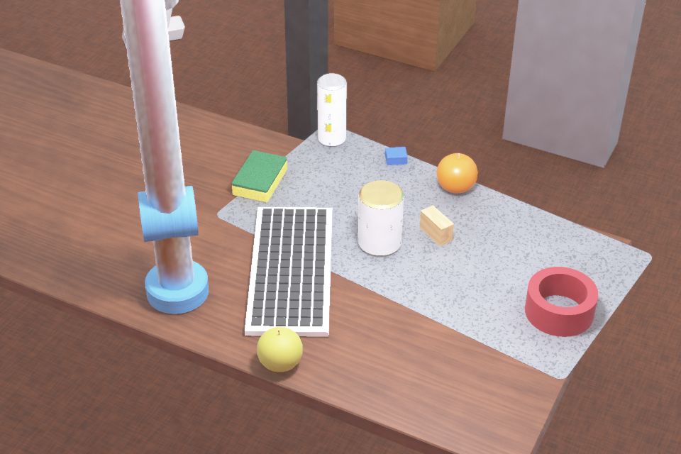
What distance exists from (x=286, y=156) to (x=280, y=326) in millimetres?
456

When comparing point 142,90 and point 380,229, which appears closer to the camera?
point 142,90

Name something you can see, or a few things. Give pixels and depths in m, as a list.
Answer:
- can [380,218]: 1.869 m

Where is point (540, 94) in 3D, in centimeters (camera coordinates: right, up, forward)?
(57.4, 38.0, 330.0)

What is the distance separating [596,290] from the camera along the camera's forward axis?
179.8 cm

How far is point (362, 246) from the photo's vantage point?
192.8cm

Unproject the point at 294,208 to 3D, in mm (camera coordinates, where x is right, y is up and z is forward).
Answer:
(-81, 33, 2001)

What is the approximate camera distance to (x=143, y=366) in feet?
9.043

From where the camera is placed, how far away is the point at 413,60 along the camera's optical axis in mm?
3749

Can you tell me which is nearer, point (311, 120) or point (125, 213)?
point (125, 213)

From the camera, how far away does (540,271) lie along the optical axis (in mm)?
1831

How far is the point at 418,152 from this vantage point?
3.410 m

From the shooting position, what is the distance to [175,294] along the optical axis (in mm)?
1806

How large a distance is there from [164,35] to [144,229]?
0.318m

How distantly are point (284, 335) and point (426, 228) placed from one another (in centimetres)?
38.3

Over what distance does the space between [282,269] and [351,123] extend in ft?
5.555

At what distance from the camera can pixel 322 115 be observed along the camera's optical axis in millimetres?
2118

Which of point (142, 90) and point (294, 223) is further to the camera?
point (294, 223)
